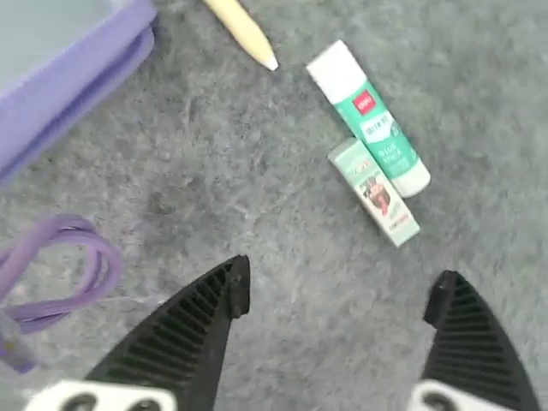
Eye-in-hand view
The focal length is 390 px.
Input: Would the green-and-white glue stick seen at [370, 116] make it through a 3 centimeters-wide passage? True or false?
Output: True.
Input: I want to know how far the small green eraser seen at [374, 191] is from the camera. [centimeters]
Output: ~18.9 centimeters.
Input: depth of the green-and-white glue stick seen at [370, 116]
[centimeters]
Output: ~17.8 centimeters.
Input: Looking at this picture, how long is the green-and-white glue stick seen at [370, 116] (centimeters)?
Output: ~8.1 centimeters.
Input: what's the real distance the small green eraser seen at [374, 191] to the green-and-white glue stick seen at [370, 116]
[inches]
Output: ~1.4 inches.
